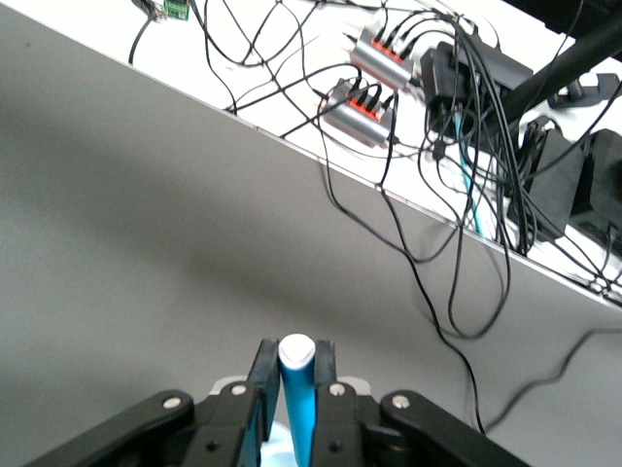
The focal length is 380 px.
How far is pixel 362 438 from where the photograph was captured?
0.310 ft

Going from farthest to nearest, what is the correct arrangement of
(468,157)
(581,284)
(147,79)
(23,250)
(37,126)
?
(581,284) > (468,157) > (147,79) > (37,126) > (23,250)

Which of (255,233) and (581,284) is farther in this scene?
(581,284)

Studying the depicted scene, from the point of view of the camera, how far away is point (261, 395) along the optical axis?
12.4 cm

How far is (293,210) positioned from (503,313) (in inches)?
12.68

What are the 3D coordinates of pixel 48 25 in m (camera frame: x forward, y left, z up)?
(0.411, 0.293, 0.230)

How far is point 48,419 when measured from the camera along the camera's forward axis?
1.077 feet

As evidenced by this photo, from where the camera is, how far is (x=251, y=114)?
1.537 ft

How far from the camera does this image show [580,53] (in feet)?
1.42

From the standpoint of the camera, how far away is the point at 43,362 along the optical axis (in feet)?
1.11

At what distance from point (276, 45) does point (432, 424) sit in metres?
0.52

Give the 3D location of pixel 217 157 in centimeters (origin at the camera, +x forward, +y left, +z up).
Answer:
(43.6, 11.2, 9.0)

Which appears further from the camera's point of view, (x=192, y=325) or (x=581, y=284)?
(x=581, y=284)

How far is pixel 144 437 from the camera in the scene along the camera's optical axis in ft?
0.32

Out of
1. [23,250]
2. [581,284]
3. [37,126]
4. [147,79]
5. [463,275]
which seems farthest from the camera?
[581,284]

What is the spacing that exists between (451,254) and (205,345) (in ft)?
1.09

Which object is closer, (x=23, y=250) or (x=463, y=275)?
(x=23, y=250)

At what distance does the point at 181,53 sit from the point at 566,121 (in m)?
0.65

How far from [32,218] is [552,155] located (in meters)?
0.69

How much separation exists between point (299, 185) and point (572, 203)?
451 mm

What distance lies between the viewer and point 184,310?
385 mm

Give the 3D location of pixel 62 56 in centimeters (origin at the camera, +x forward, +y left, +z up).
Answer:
(40.8, 27.5, 19.5)

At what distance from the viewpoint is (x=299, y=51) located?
20.28 inches
